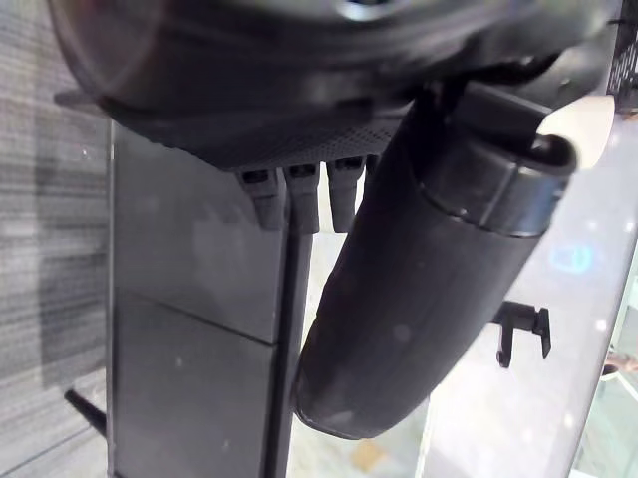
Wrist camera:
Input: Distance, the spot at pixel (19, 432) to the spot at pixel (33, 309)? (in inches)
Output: 10.7 inches.
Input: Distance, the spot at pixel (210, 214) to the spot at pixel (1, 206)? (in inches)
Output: 18.0 inches.
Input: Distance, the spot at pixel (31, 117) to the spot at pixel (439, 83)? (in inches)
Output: 30.9 inches.
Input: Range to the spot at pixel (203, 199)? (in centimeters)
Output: 39.9 centimeters.
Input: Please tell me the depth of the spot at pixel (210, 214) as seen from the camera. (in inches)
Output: 15.5 inches.
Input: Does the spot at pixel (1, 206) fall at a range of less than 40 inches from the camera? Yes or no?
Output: Yes.
